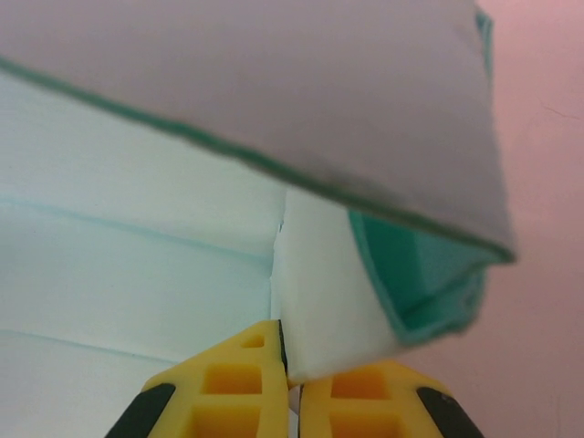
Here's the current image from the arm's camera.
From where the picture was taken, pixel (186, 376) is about 6.7 centimetres away.
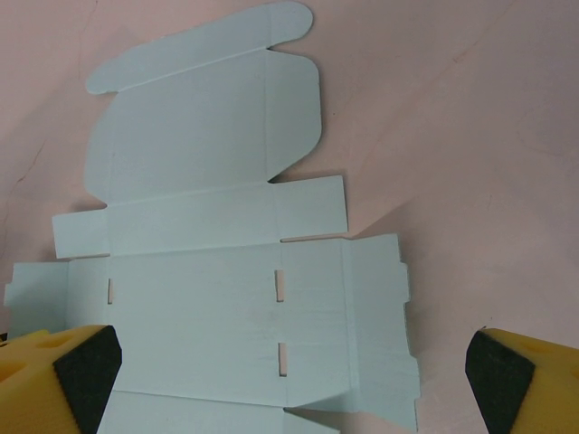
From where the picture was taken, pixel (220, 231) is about 25.0 centimetres away.
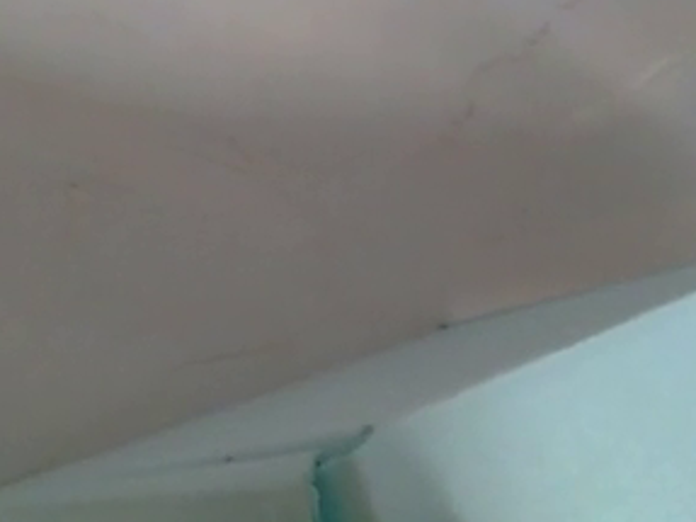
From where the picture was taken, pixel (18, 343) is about 17.5 centimetres away.
